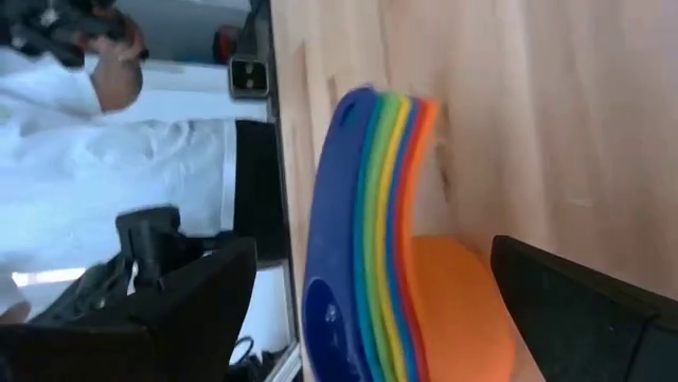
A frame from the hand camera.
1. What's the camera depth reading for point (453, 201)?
Roughly 172 millimetres.
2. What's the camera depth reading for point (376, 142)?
Roughly 122 millimetres.
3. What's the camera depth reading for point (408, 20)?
Roughly 193 millimetres.
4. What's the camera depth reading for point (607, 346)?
Roughly 65 millimetres.
